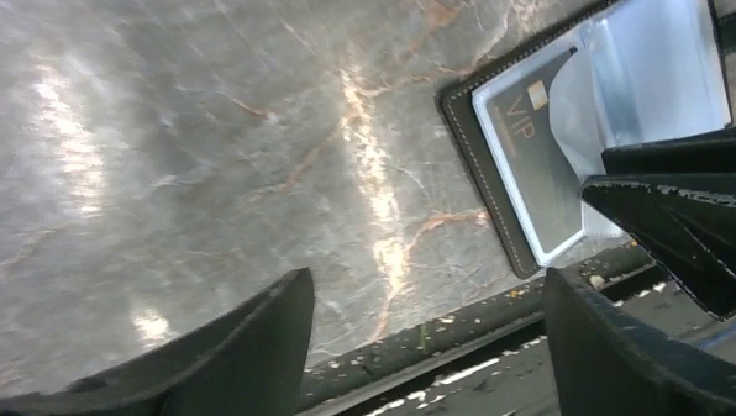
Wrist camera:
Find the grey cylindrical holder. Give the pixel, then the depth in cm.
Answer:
no grey cylindrical holder in this image
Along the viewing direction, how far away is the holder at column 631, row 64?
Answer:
24.2 centimetres
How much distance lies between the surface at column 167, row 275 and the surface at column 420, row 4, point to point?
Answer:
14.3 centimetres
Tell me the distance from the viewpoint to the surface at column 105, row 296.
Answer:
20.6 centimetres
